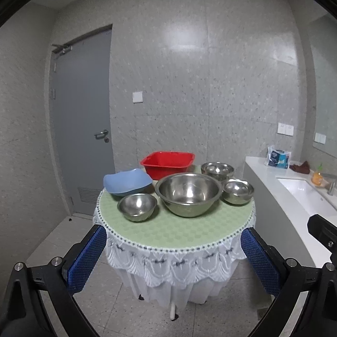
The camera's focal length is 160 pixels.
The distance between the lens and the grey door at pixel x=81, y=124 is 145 centimetres.
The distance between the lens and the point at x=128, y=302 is 84 centimetres.
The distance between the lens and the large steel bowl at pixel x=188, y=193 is 56 centimetres.
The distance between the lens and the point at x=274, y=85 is 97 centimetres.
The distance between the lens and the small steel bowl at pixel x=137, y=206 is 48 centimetres.
